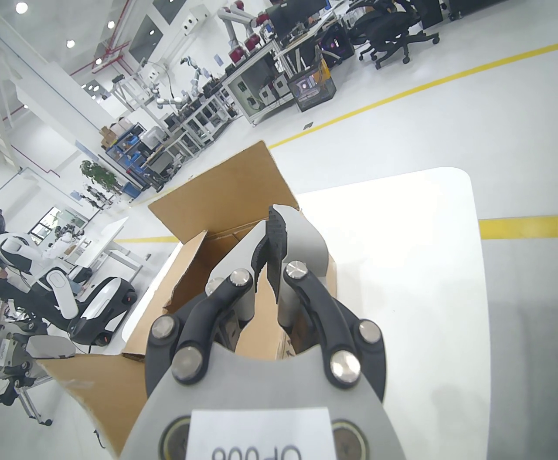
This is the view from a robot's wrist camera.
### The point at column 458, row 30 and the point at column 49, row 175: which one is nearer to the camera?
The point at column 458, row 30.

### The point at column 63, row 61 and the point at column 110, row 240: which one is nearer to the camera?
The point at column 110, row 240.

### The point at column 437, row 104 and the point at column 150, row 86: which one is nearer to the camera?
The point at column 437, row 104.

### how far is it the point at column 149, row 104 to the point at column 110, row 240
495 cm.

